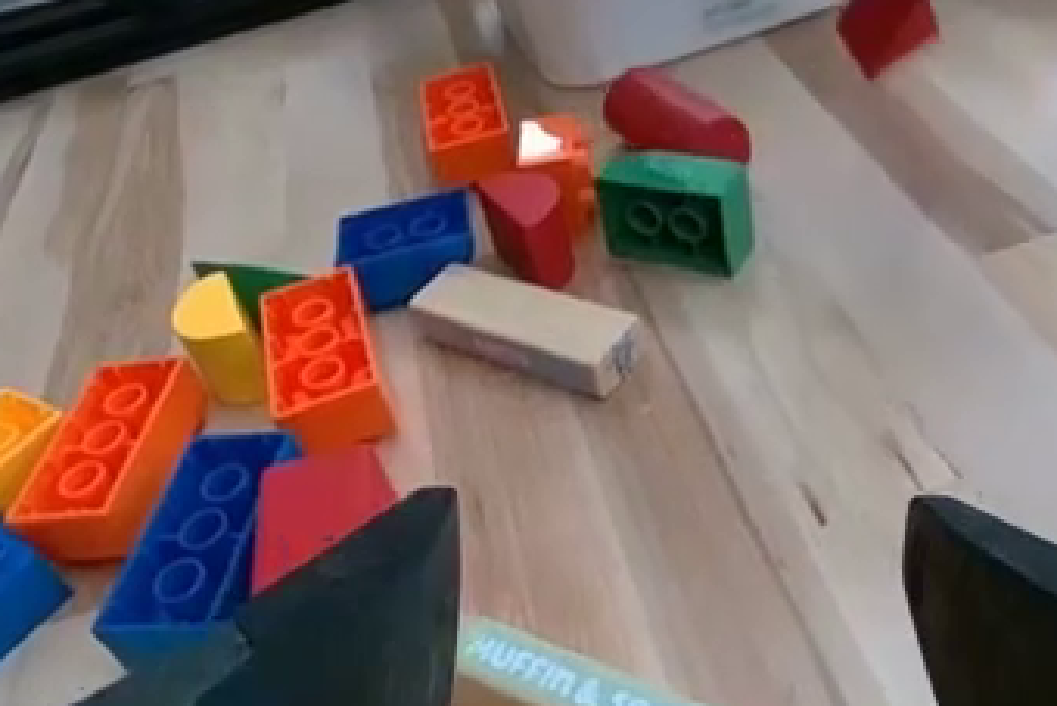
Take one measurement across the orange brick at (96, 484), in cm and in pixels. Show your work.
Physical size ≈ 6.9 cm
Edges: (53, 558), (169, 359)
Apparent size = √((169 − 53)² + (558 − 359)²) = 230 px
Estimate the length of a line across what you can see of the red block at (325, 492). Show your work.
Physical size ≈ 3.4 cm
Edges: (255, 536), (377, 461)
Apparent size = √((377 − 255)² + (536 − 461)²) = 143 px
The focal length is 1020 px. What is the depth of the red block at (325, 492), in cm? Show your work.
Depth = focal length × physical size / apparent size = 1020 × 3.4 / 143 = 24.3 cm
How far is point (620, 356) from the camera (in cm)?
29.9
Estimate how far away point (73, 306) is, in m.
0.396
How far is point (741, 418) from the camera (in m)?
0.284
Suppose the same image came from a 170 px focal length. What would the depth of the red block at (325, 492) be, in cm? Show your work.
Depth = focal length × physical size / apparent size = 170 × 3.4 / 143 = 4.0 cm
